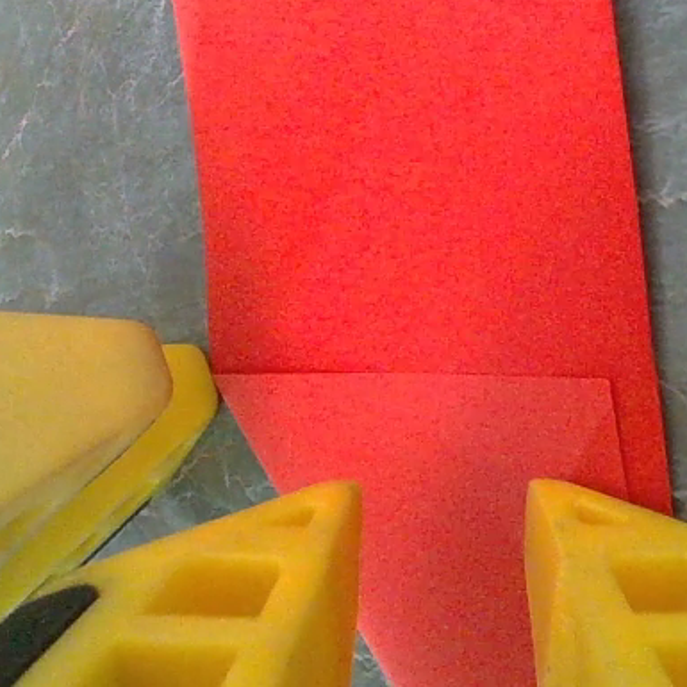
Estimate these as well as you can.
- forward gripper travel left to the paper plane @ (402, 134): 3.5 centimetres
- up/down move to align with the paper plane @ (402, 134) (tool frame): up 4.2 centimetres
